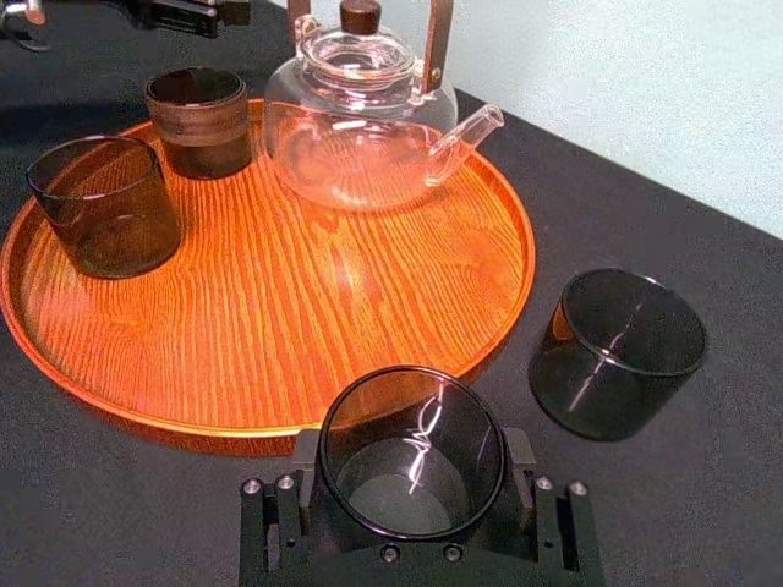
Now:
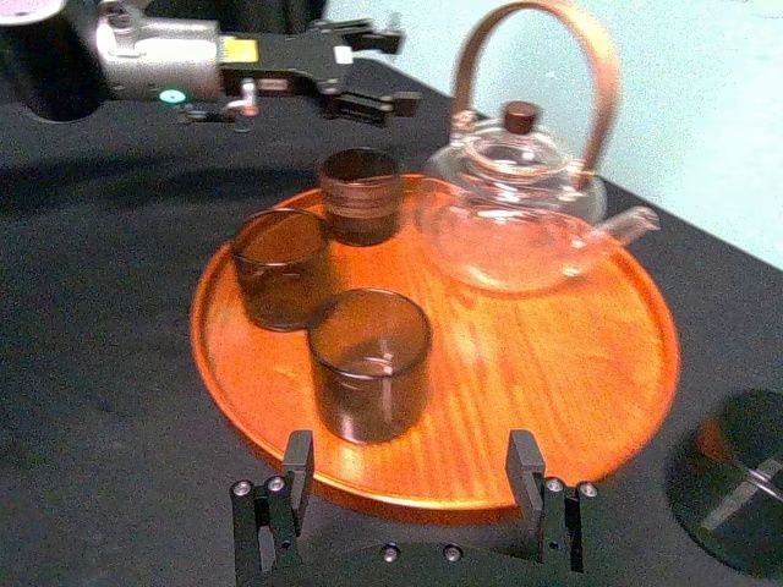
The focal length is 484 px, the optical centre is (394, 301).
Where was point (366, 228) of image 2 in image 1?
[211, 157]
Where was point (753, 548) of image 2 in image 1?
[601, 416]
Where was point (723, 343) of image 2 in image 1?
[578, 239]
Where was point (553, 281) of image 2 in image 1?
[416, 195]
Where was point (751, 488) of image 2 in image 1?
[598, 363]
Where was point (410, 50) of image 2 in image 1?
out of view
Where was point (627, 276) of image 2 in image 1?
[489, 185]
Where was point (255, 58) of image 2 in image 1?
out of view
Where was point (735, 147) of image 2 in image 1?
[581, 49]
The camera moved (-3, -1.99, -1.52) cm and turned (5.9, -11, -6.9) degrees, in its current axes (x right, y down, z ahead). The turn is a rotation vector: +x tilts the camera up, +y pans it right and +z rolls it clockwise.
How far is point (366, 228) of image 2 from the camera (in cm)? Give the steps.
Match in image 1: (211, 157)
Lens distortion: small
Without the rotation = (211, 157) rotated by (-5.9, 11, 6.9) degrees = (328, 201)
Disparity in x = 328 - 366 = -38 px
Pixels from centre = 328 - 394 = -66 px
Depth = (focal length × move right - pixels from centre × move ahead) / disparity = (484 × (-3) - (-66) × (-1.52)) / (-38) = (-1452 - 100.32) / (-38) = -1552.32 / (-38) = 40.9 cm
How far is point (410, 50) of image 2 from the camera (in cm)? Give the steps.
Match in image 1: out of view, so can't triangulate
Depth by eye ≈ 78.7 cm
